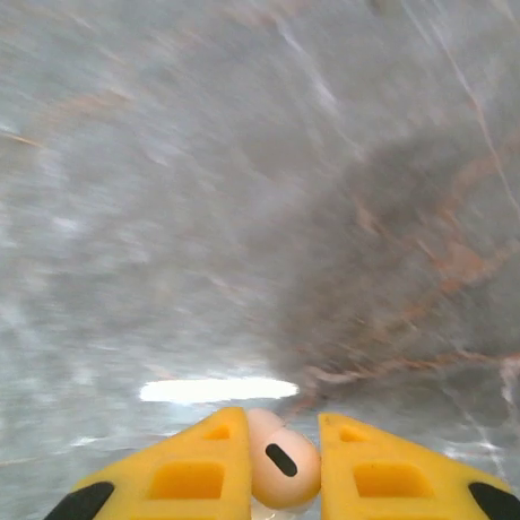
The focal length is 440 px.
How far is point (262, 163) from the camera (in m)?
0.107
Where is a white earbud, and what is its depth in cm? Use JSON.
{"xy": [285, 466], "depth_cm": 8.1}
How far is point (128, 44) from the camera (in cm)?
10.9
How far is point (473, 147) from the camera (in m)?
0.096
